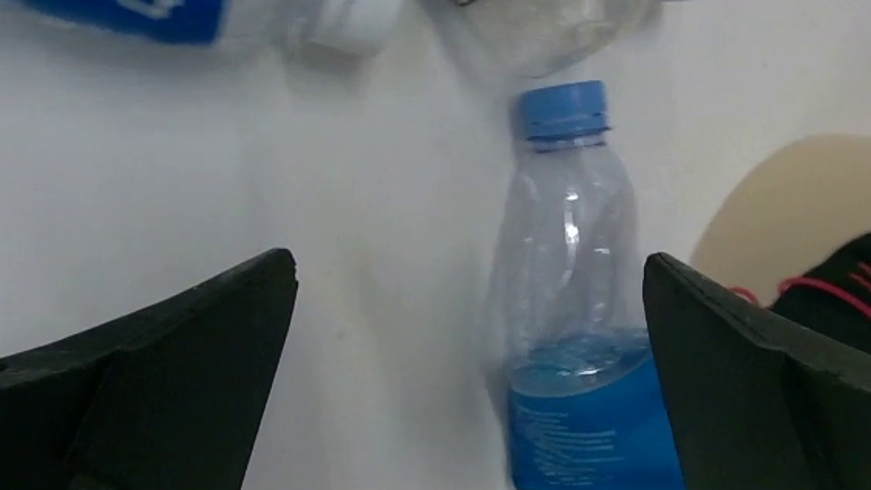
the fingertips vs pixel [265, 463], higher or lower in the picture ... higher
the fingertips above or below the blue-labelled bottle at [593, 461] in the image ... above
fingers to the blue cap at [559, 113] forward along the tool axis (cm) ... 8.3
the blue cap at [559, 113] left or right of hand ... right
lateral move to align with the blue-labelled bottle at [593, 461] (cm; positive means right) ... 4.5
